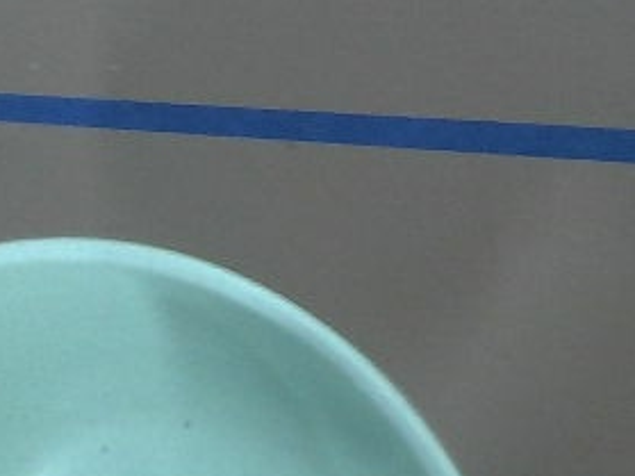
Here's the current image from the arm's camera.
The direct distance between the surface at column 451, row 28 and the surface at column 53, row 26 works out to 15.0 cm.
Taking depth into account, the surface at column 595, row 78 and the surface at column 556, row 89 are 1.2 cm apart.
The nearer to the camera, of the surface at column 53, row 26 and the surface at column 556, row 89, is the surface at column 556, row 89.
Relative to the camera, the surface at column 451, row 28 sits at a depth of 33.0 cm.
